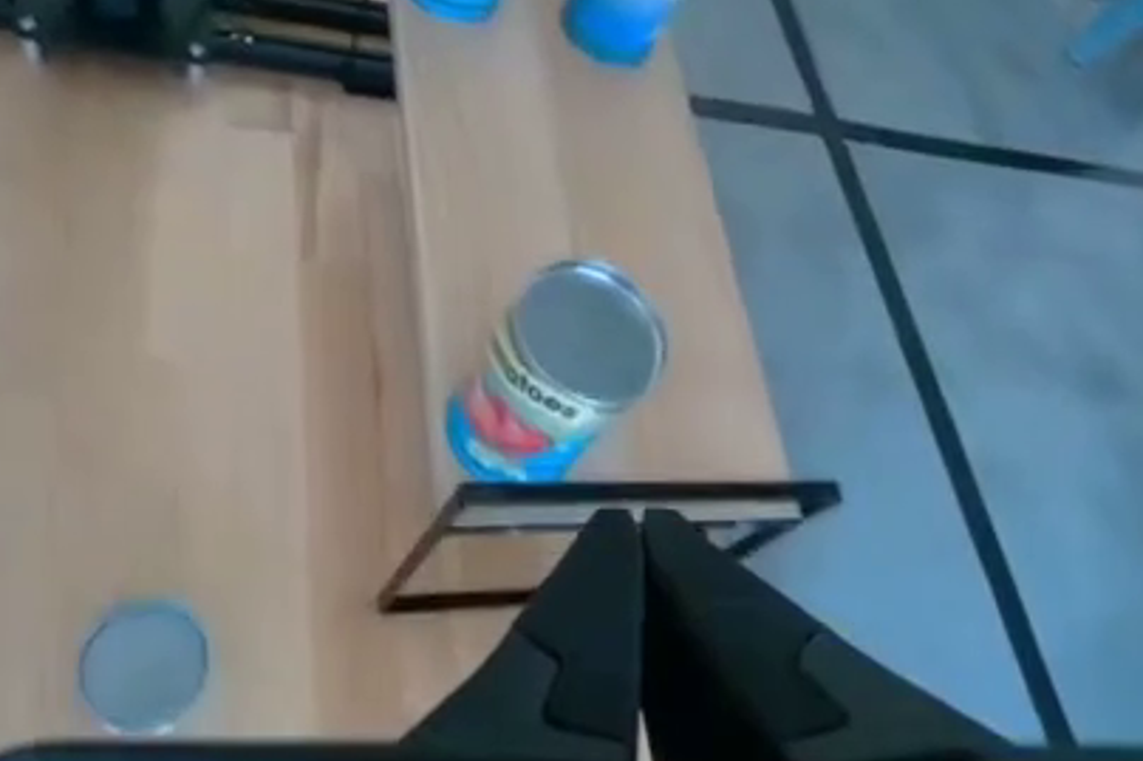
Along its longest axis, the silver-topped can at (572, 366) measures 11.5 centimetres.
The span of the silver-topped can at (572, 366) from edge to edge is 5.9 centimetres.
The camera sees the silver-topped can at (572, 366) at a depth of 36.6 centimetres.
